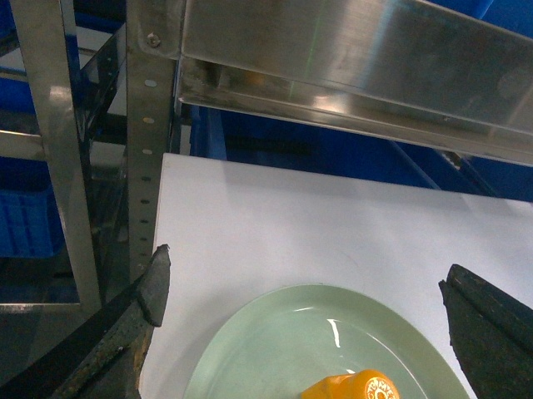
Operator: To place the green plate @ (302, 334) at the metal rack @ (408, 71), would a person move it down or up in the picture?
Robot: Up
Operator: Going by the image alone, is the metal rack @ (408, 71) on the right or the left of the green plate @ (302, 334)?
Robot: Right
